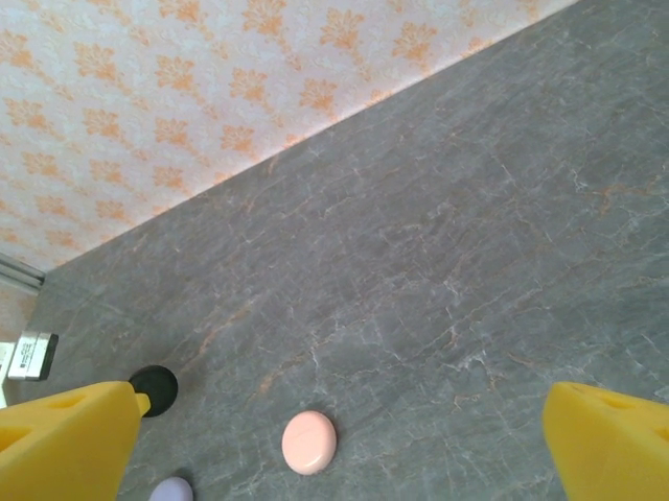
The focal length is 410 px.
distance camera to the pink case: 336 mm.
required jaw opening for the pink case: 49 mm.
